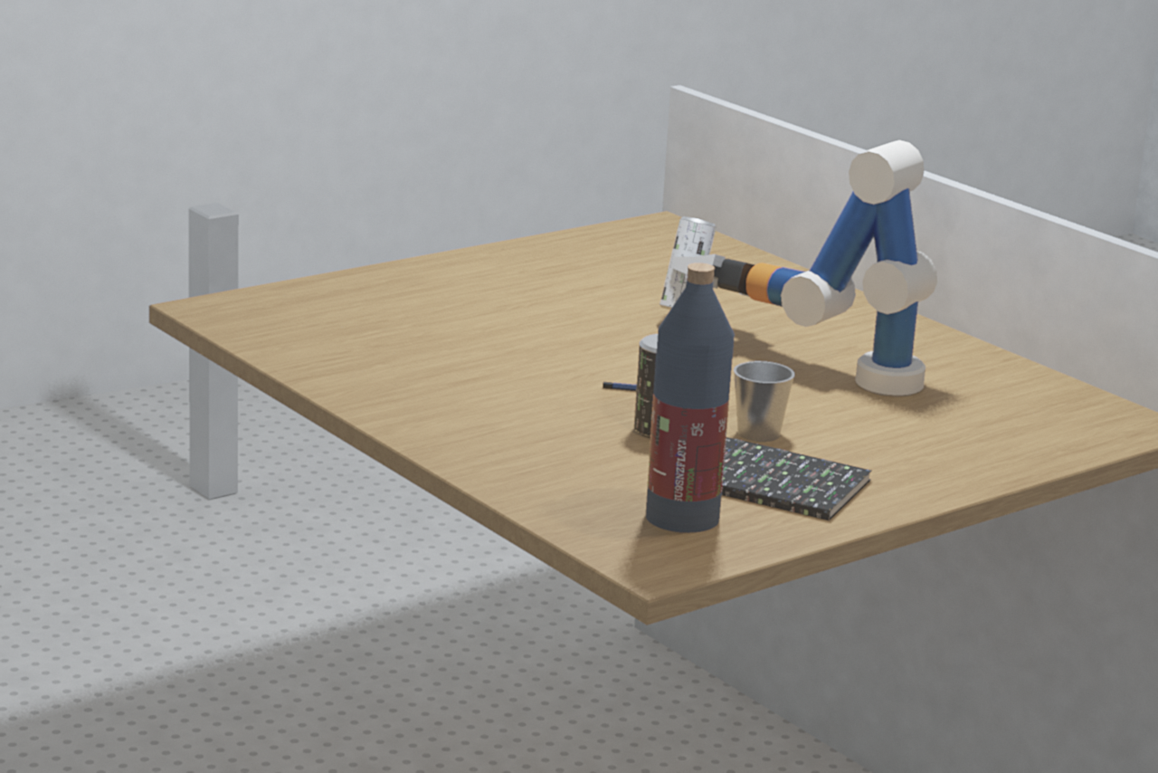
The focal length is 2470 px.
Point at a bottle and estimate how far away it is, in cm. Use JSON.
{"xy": [690, 409], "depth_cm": 282.0}
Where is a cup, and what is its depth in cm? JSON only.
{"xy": [762, 399], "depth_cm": 312.1}
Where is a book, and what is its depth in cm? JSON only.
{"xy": [789, 480], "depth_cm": 300.5}
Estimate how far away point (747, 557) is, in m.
2.82
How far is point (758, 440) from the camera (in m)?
3.15
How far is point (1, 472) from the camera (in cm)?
485.0
